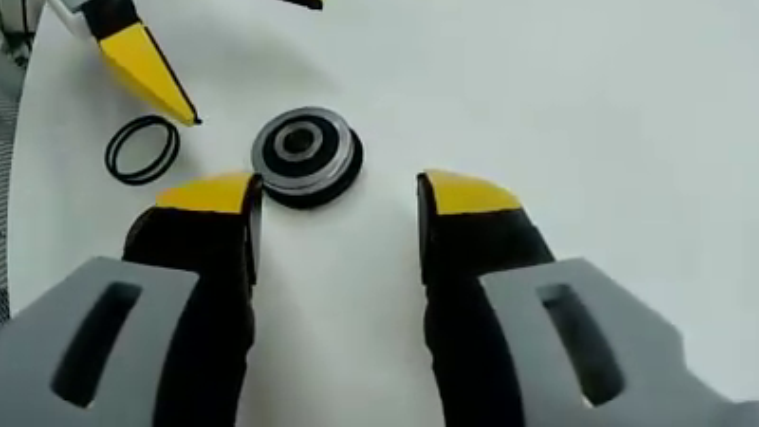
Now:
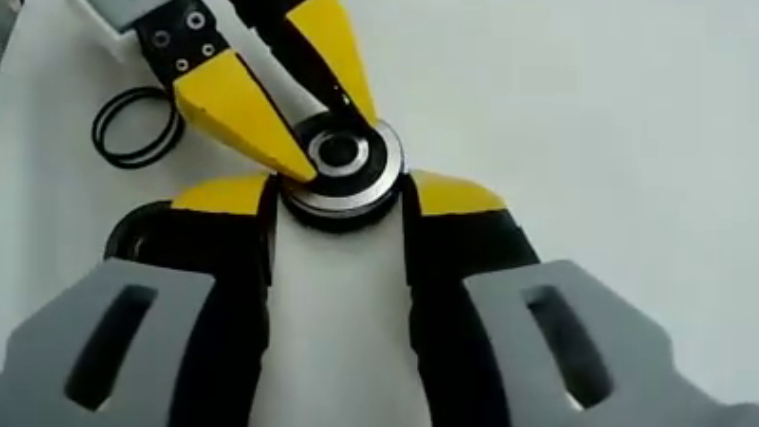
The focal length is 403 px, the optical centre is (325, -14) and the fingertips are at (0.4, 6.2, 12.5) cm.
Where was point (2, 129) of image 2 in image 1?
[27, 166]
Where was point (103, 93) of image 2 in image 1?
[113, 124]
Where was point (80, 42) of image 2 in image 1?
[86, 81]
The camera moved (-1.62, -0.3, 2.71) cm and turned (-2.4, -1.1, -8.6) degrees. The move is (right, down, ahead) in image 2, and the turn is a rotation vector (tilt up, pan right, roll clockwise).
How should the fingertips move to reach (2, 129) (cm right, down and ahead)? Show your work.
Match in image 1: (27, 166)
Lens distortion: large, but it mostly cancels out here
Without the rotation = (27, 166) rotated by (2.4, 1.1, 8.6) degrees = (22, 100)
Shift in y = 100 - 129 = -29 px
Pixels from centre = 100 - (-14) = 114 px
Depth = (focal length * move down - pixels from centre * move ahead) / shift = (403 * (-0.3) - 114 * 2.71) / (-29) = (-120.9 - 308.94) / (-29) = -429.84 / (-29) = 14.8 cm
Right of the camera ≈ -16.6 cm
Down from the camera ≈ 7.4 cm
From the fingertips = (right, down, depth) - fingertips = (-16.6, 7.4, 14.8) - (0.4, 6.2, 12.5) = (-17.0, 1.2, 2.3) cm
Between the fingers? no
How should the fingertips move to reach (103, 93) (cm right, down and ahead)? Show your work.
Match in image 1: (113, 124)
Lens distortion: too large to triangulate
Depth ≈ 17.9 cm
Right of the camera ≈ -11.4 cm
Down from the camera ≈ 5.5 cm
From the fingertips = (right, down, depth) - fingertips = (-11.4, 5.5, 17.9) - (0.4, 6.2, 12.5) = (-11.8, -0.7, 5.4) cm
Between the fingers? no
